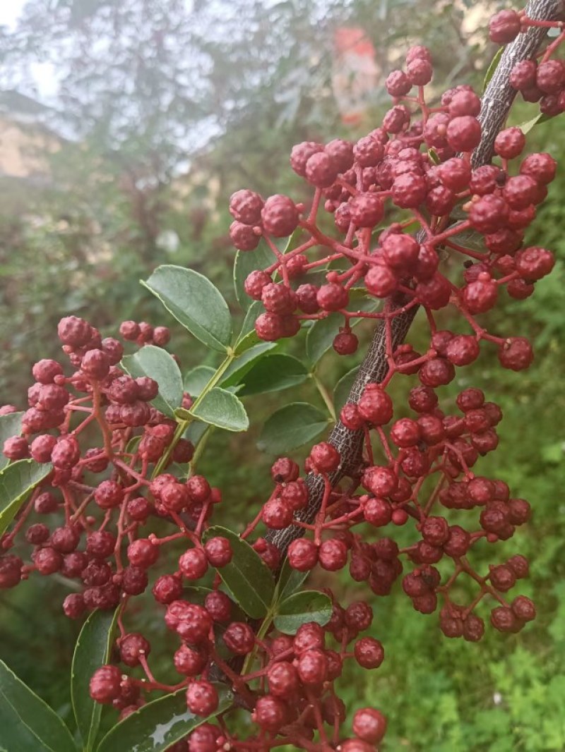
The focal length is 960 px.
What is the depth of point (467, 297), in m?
0.223
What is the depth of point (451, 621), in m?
0.267
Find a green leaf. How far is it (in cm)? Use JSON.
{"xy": [245, 574], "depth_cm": 23.3}
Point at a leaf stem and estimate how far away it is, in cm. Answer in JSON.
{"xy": [195, 405], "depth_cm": 24.3}
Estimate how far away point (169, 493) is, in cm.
22.6
